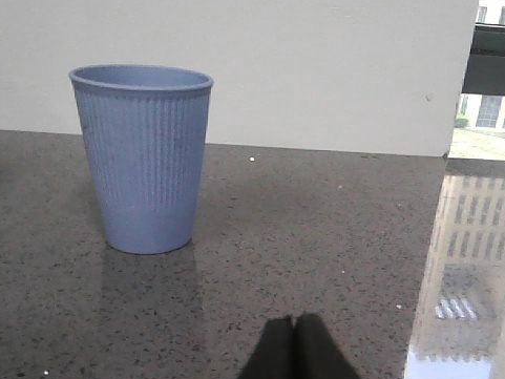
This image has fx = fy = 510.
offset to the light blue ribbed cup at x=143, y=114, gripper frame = left by 8.2 centimetres, up by 2.3 centimetres and forward by 18.5 centimetres
